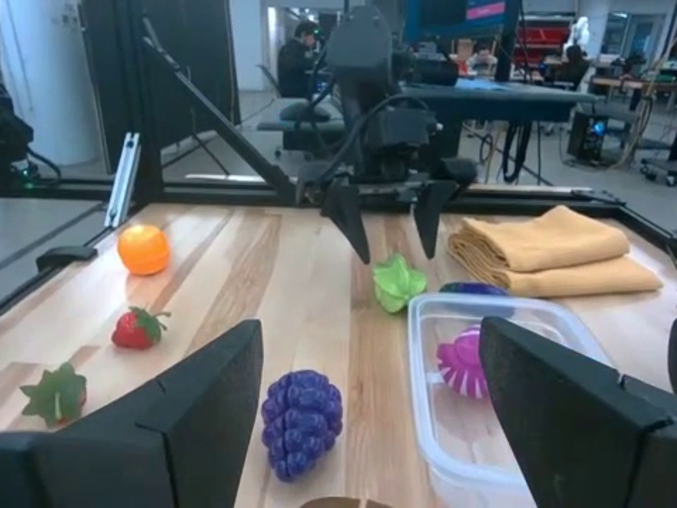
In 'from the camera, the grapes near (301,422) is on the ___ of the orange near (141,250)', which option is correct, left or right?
right
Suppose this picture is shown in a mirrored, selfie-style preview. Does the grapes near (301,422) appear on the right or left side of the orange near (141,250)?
left
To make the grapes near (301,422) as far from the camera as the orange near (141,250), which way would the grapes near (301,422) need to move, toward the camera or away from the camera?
away from the camera
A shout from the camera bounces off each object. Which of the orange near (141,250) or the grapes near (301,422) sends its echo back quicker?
the grapes
